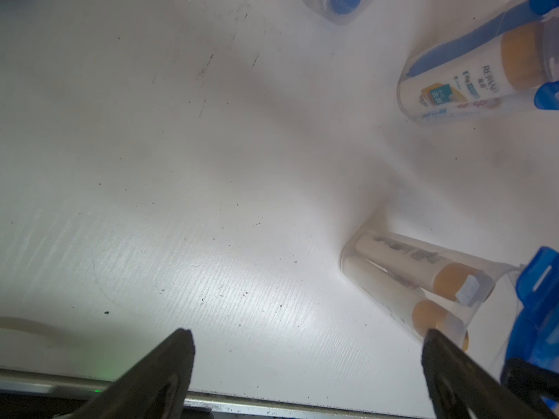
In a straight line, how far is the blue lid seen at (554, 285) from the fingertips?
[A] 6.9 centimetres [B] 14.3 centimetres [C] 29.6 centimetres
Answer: [B]
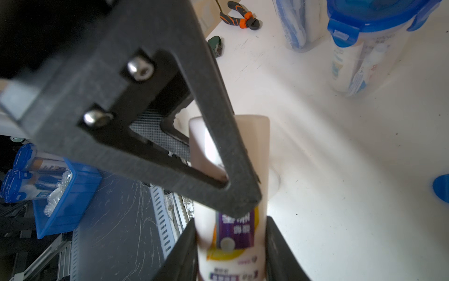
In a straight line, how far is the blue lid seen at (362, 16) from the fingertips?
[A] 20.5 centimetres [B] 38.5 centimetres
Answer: [A]
